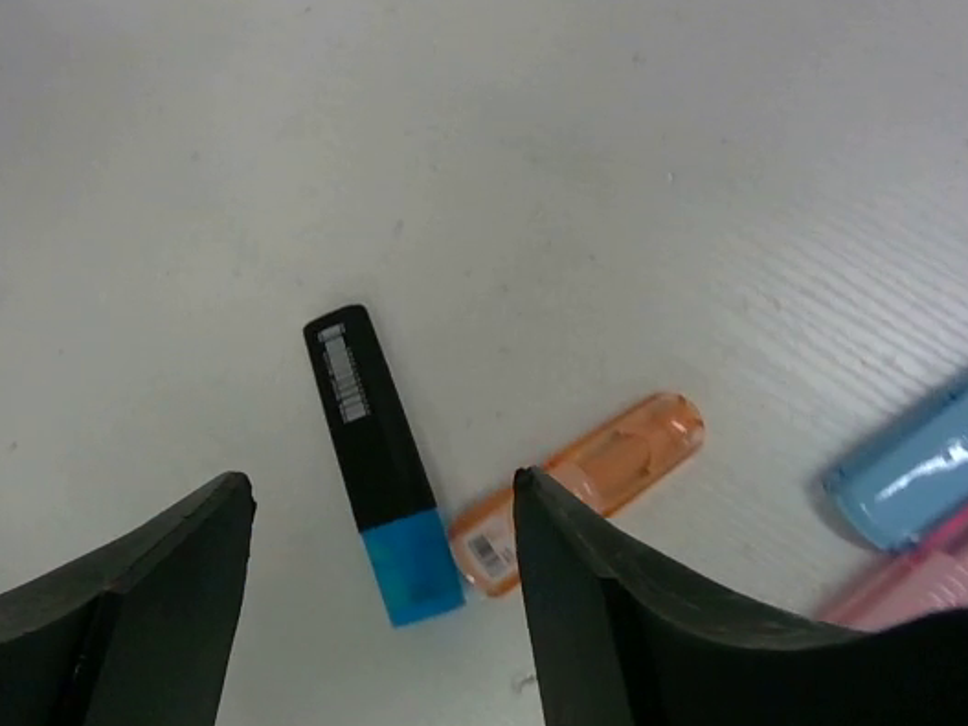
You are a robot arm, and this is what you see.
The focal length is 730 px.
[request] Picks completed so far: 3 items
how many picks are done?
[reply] 3 items
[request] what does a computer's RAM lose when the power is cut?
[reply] the data stored in it
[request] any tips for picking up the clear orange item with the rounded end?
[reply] Grip it gently across its narrow width so the clear shell doesn't get crushed.
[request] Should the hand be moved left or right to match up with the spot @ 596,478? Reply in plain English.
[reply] For alignment with the spot @ 596,478, the direction of travel is right.
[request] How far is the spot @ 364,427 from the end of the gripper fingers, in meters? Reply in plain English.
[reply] From the fingertips, the distance to the spot @ 364,427 comes to 0.087m.
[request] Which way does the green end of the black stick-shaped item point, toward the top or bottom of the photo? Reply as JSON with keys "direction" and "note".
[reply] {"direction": "bottom", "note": "the end is blue, not green"}
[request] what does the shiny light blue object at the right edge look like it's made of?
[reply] probably plastic
